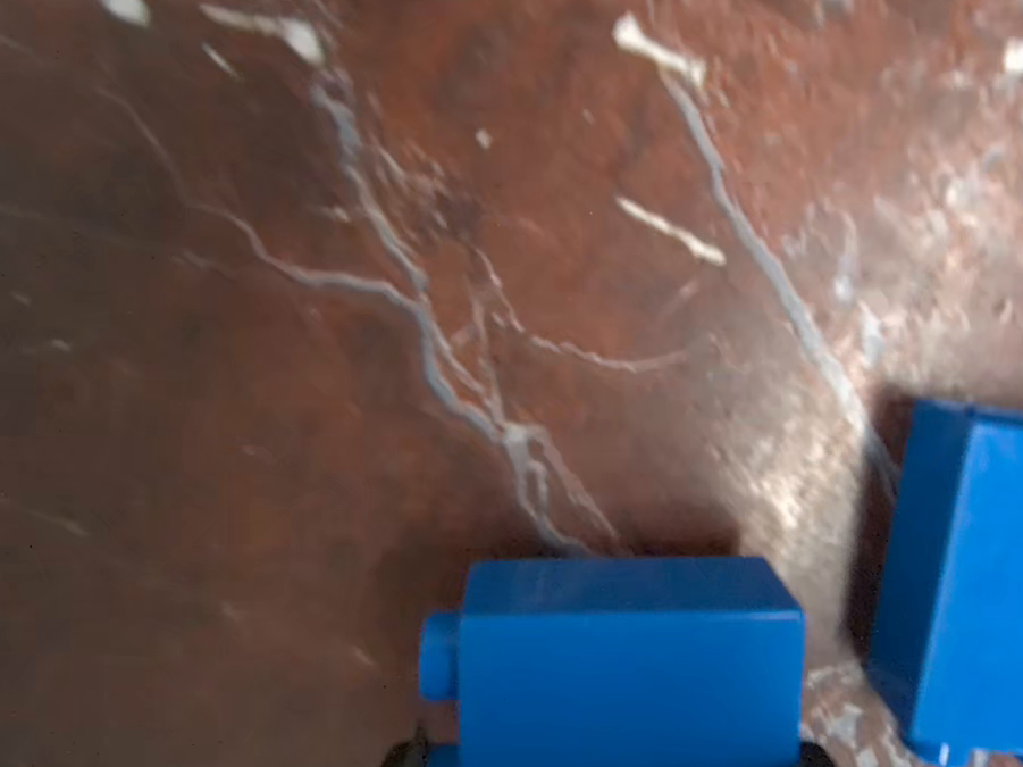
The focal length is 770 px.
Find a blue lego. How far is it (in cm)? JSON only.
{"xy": [621, 674], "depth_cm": 8.4}
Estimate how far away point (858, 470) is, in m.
0.11
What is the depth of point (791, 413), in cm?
10.4
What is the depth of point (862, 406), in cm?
10.5
